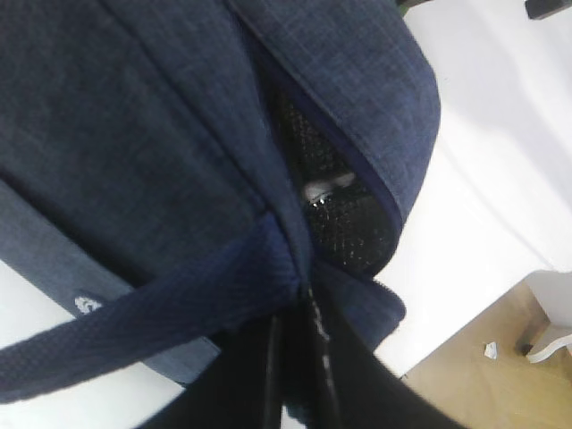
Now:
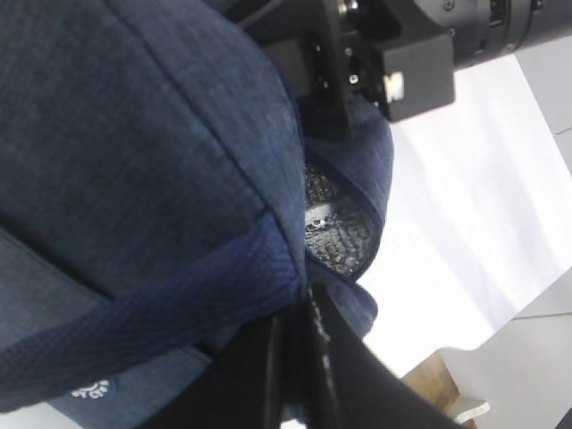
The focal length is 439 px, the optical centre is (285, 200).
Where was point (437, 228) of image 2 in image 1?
[519, 146]
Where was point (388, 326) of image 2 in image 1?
[470, 255]
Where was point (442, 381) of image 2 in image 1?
[531, 310]
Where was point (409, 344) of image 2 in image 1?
[495, 271]
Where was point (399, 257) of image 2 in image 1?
[478, 182]
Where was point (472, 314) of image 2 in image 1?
[564, 235]
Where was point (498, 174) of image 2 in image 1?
out of view
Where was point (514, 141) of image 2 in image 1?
out of view
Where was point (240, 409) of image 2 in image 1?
on the gripper
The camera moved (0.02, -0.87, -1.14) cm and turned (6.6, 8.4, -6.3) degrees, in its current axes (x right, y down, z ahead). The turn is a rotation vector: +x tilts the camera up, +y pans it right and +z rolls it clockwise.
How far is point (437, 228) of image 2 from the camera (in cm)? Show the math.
Match in image 1: (519, 146)
Lens distortion: small
Corrected for the turn = (519, 146) rotated by (-6.6, -8.4, 6.3) degrees = (443, 219)
Disparity in y = 219 - 228 = -9 px, too small to triangulate
Estimated depth ~ 43.7 cm
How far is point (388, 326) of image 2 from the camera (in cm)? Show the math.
Match in image 1: (470, 255)
Lens distortion: small
Corrected for the turn = (470, 255) rotated by (-6.6, -8.4, 6.3) degrees = (392, 320)
Disparity in y = 320 - 326 = -6 px, too small to triangulate
Estimated depth ~ 36.6 cm
